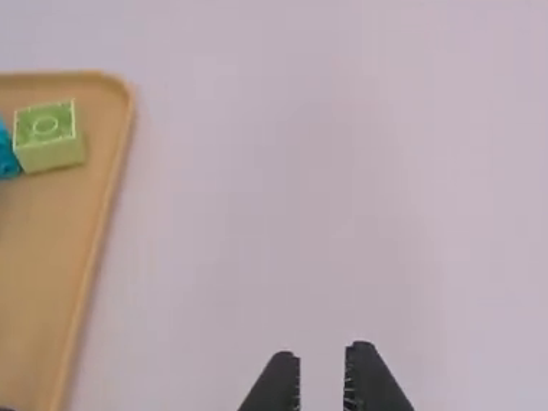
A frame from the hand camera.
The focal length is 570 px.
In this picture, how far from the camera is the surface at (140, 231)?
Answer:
About 296 mm.
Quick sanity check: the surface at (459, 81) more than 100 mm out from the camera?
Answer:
Yep.
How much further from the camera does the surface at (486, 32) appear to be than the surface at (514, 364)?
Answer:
About 146 mm.
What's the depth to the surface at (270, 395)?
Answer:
About 75 mm.
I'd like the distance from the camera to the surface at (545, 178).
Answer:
About 302 mm.
